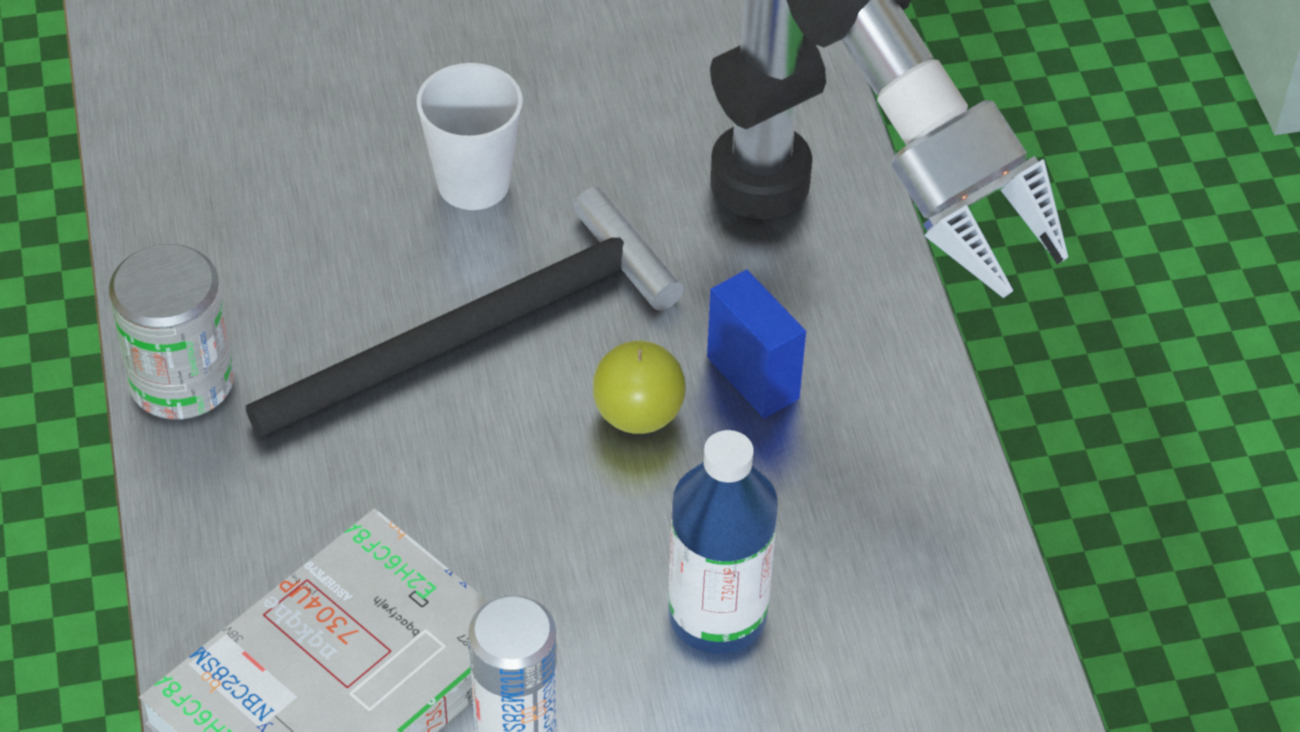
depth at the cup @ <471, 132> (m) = 2.02
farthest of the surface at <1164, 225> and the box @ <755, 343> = surface at <1164, 225>
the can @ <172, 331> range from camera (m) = 1.80
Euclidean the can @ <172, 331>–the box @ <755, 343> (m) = 0.40
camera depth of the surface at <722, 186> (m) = 1.99
